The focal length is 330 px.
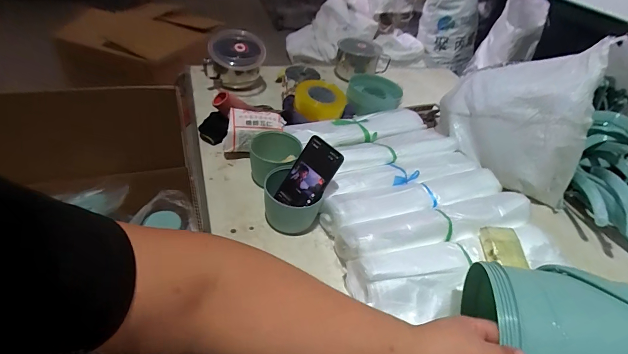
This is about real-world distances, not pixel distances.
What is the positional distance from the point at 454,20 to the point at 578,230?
1.32 m

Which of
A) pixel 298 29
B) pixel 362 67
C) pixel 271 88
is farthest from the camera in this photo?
pixel 298 29

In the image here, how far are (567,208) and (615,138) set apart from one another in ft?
0.61

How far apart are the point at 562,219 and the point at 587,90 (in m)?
0.27

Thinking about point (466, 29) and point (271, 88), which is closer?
point (271, 88)

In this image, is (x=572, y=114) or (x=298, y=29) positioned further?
(x=298, y=29)

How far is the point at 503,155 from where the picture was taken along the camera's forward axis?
0.72m

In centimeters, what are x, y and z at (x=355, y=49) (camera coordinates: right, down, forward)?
(12.2, -37.1, 97.7)

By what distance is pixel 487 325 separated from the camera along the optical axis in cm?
34.5

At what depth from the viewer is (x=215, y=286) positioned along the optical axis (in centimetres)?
26.1

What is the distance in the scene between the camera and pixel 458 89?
0.81 meters

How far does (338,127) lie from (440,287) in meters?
0.41

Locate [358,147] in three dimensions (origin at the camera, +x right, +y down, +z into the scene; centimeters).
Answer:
(9.5, -6.4, 71.9)

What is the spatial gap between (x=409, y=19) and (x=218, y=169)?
1.54 meters

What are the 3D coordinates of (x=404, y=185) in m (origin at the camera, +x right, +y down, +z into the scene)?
(0.176, 0.017, 0.649)

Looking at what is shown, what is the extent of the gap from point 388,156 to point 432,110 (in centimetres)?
31.0

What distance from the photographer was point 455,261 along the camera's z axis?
532mm

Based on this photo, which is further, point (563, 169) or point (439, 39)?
point (439, 39)

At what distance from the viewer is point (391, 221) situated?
0.56m

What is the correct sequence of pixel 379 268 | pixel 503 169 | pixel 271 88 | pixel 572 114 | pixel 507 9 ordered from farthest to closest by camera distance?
pixel 507 9
pixel 271 88
pixel 503 169
pixel 572 114
pixel 379 268

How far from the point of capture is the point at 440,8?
5.306ft

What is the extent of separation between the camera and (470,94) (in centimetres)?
79.0

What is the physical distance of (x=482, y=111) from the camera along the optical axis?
735 mm
